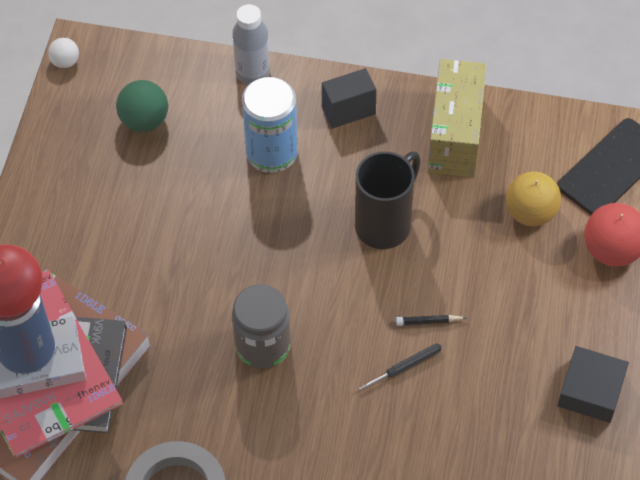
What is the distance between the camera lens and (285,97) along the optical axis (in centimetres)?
204.4

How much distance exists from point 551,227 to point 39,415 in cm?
66.9

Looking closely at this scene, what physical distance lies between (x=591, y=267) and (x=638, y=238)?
0.08 meters

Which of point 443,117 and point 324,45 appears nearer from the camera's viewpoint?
point 443,117

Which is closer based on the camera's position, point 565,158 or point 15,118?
point 565,158

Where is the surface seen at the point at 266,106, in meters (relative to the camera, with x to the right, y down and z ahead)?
(-0.065, -0.162, 2.038)

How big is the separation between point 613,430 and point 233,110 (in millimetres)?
643

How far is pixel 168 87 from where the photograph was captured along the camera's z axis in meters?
2.20

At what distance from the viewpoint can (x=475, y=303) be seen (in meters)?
2.03

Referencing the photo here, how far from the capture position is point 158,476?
1.92m

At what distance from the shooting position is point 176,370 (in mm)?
1991

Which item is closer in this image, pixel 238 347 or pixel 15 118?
pixel 238 347

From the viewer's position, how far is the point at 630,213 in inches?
79.40

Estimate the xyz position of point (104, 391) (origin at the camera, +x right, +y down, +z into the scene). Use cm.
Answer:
(-24.5, 17.3, 191.3)

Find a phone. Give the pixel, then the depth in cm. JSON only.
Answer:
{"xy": [605, 169], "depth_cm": 212.2}

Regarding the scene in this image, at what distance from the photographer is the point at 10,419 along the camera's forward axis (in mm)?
1896

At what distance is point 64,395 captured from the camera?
1911mm

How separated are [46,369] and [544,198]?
2.070 ft

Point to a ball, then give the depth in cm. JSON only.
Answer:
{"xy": [142, 106], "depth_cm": 211.5}
